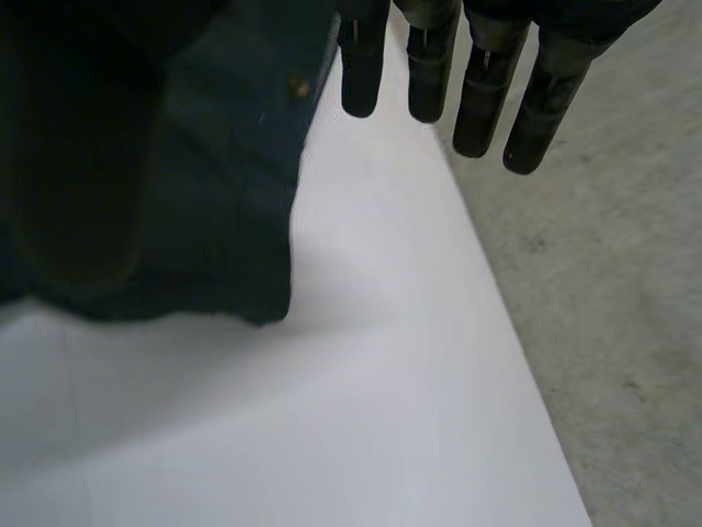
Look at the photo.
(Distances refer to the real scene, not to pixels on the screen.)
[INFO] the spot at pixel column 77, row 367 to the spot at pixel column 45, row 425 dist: 2.4 cm
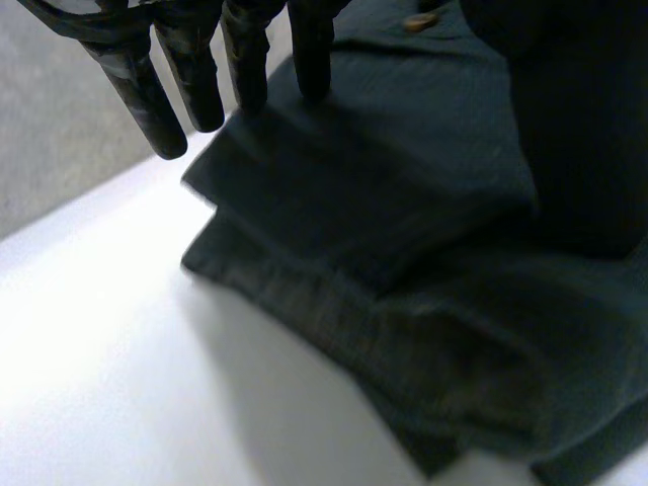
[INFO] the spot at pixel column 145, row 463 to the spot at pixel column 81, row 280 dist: 18.8 cm
